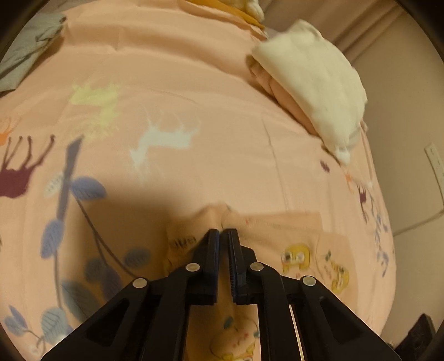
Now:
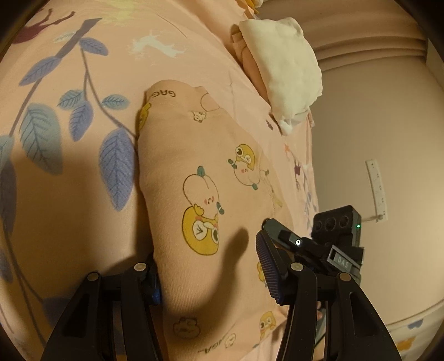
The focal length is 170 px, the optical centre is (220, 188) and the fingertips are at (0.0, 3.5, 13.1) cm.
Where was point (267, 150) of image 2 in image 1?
[327, 204]
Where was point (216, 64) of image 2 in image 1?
[244, 121]
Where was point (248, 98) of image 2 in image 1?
[294, 146]
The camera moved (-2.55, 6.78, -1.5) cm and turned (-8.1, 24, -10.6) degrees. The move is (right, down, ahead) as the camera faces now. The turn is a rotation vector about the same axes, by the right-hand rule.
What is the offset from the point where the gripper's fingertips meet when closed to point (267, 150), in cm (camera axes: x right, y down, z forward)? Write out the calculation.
Match in image 1: (327, 204)
Lens distortion: too large to triangulate
Depth by eye ≈ 26.1 cm
Right of the camera ≈ 7.7 cm
Down from the camera ≈ -6.0 cm
Offset = (right, down, depth) - fingertips = (7.7, -6.0, 26.1) - (0.0, 3.5, 13.1) = (7.7, -9.5, 13.0) cm
Between the fingers? no
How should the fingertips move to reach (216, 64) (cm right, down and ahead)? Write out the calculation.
Match in image 1: (244, 121)
Lens distortion: too large to triangulate
Depth by eye ≈ 19.2 cm
Right of the camera ≈ -0.5 cm
Down from the camera ≈ -17.5 cm
Offset = (right, down, depth) - fingertips = (-0.5, -17.5, 19.2) - (0.0, 3.5, 13.1) = (-0.5, -21.0, 6.1) cm
Between the fingers? no
